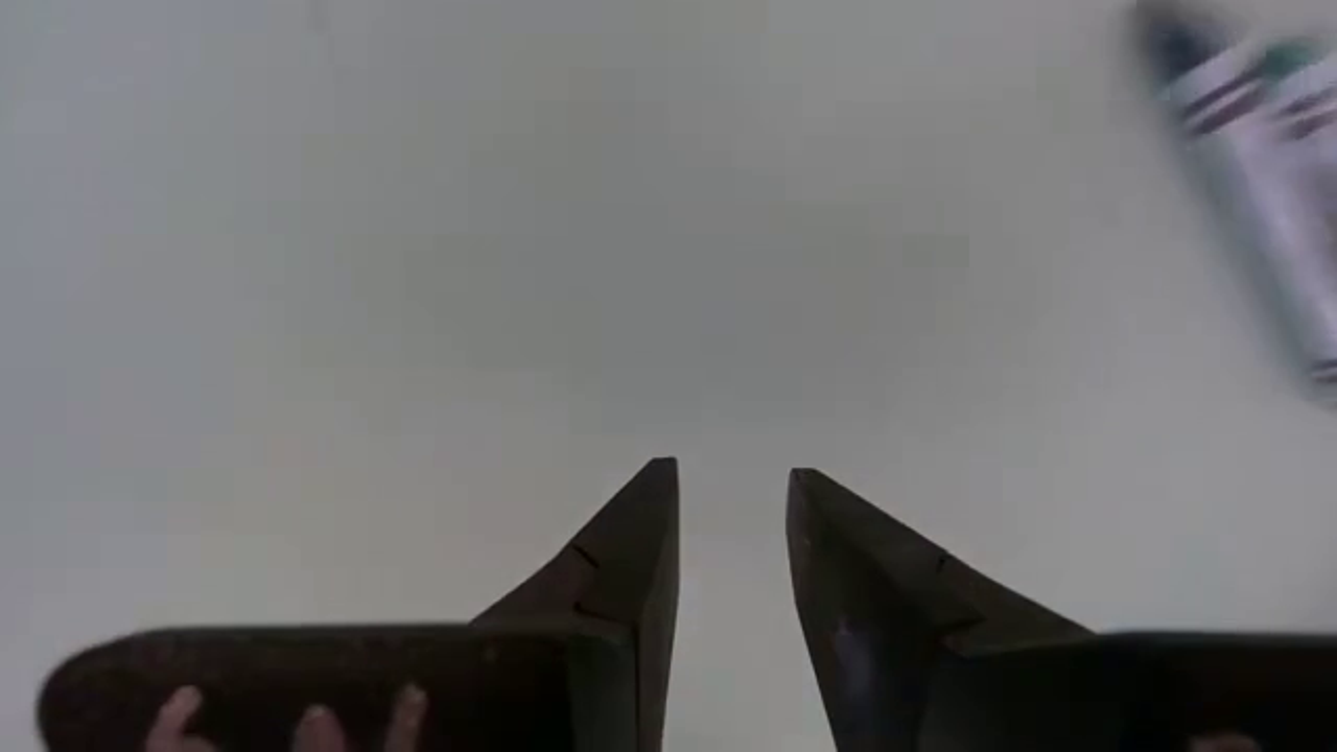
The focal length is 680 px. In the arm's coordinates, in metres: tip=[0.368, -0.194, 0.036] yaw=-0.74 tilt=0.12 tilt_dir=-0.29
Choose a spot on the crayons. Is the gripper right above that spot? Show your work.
Crayons: pixel (1271, 126)
Spot straight below the gripper: (700, 419)
Error right in the image ≈ 0.109 m
Error up in the image ≈ 0.059 m
Image right, in the arm's axes = (cos(yaw), sin(yaw)) = (cos(-0.74), sin(-0.74)) = (0.738, -0.674)
Image up, in the arm's axes = (-sin(yaw), cos(yaw)) = (0.674, 0.738)
Move = error right × image right + error up × image up = 0.109 × (0.738, -0.674) + 0.059 × (0.674, 0.738) = (0.120, -0.030) m
Target = tip + move = (0.368, -0.194) + (0.120, -0.030) = (0.488, -0.224) m
Distance to move = √(0.120² + (-0.030)²) = 0.124 m
Lined up (within 0.02 m)? 0.124 ≥ 0.02, so no
